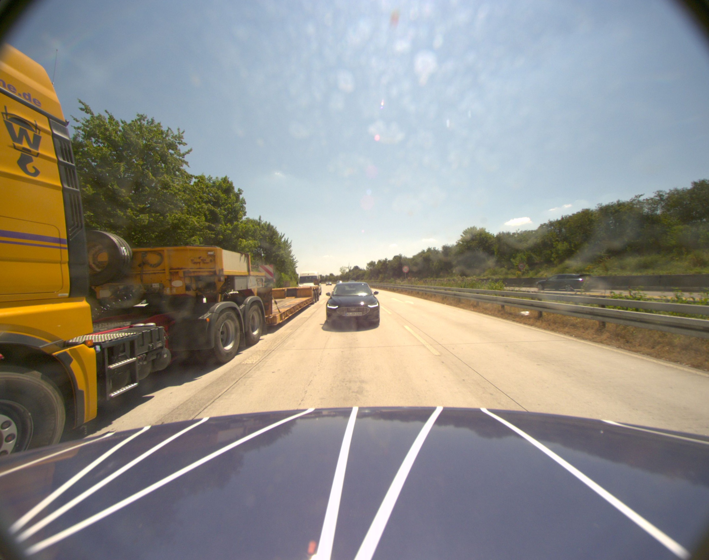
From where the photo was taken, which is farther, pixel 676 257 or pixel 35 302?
pixel 676 257

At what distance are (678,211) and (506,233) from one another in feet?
59.7

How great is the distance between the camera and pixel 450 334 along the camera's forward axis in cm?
725

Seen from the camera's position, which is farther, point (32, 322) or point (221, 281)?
point (221, 281)

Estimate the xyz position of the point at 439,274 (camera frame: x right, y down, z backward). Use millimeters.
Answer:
(18479, -1898, -54976)

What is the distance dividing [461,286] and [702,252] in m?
16.9

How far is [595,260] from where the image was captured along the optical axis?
23246 mm

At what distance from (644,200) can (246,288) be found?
30.0 meters

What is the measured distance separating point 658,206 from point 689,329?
1059 inches

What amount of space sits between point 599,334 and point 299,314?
35.7 ft

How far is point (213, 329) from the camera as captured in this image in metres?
4.56

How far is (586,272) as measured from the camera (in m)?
22.7

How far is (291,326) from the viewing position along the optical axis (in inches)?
364

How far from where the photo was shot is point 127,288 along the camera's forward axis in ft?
13.9

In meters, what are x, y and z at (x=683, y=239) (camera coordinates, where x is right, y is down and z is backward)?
(23.35, -3.07, -17.75)

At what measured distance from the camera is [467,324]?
853cm

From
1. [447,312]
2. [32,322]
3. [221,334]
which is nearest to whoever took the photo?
[32,322]

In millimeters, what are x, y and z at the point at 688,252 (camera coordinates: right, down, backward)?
(22943, -2112, -17160)

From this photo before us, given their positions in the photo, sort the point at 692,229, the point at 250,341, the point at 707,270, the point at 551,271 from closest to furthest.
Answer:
the point at 250,341 < the point at 707,270 < the point at 692,229 < the point at 551,271

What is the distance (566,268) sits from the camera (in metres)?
25.2

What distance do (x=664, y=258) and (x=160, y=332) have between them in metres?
29.1

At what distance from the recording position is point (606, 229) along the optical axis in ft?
75.1

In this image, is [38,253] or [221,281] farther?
[221,281]
